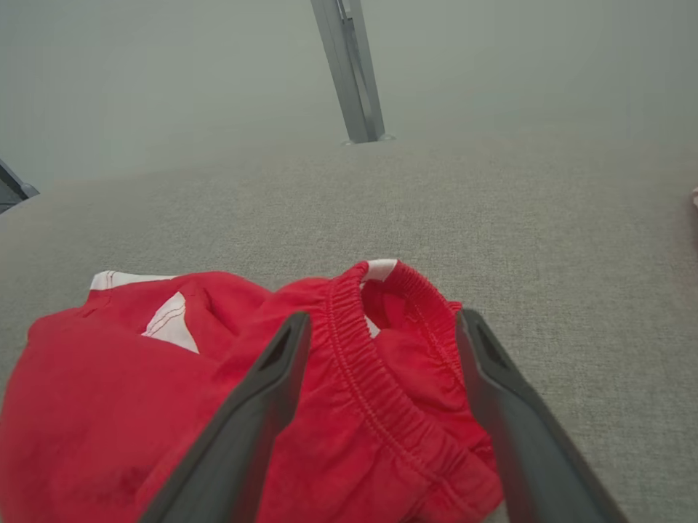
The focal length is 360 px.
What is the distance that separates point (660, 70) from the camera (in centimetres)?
49.8

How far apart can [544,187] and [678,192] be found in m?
0.09

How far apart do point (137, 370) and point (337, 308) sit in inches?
4.17

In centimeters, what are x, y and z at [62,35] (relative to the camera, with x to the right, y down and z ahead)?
(-53.3, -42.2, 71.6)

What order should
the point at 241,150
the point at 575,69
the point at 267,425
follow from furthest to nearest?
the point at 241,150 > the point at 575,69 > the point at 267,425

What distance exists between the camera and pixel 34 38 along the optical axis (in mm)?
736

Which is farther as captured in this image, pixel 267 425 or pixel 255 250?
pixel 255 250

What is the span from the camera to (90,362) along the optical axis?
17.9 cm

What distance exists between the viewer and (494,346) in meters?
0.09

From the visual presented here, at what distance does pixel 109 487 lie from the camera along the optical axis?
14.2 centimetres

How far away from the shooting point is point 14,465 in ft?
0.49

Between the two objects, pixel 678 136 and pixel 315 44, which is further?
pixel 315 44

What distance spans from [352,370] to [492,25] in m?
0.60

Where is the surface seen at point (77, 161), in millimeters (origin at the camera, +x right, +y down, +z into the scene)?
(-675, -247, 953)

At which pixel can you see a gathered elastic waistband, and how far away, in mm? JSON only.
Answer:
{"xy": [350, 341], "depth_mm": 127}

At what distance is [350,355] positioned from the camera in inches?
4.91

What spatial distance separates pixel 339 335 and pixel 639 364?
0.14 meters

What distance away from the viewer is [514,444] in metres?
0.06
